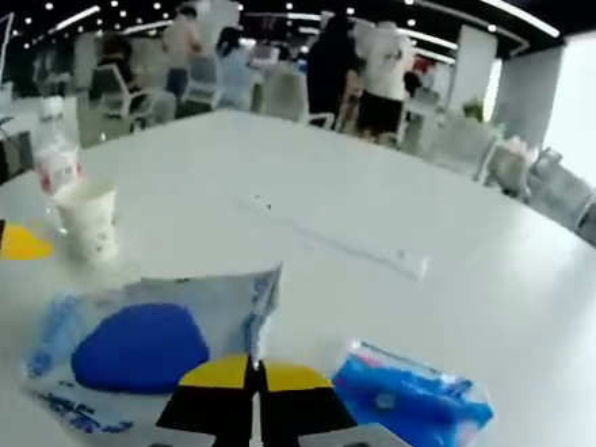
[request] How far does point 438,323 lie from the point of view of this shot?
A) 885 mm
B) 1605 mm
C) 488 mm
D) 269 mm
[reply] D)
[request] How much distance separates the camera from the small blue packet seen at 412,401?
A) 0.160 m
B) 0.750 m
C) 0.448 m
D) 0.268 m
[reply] A)
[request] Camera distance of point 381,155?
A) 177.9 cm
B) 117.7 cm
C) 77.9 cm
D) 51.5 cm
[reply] C)
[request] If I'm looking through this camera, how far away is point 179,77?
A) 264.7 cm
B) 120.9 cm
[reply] A)
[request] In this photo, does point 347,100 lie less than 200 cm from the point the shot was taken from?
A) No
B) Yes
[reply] A)
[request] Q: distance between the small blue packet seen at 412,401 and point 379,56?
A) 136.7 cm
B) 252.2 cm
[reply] B)
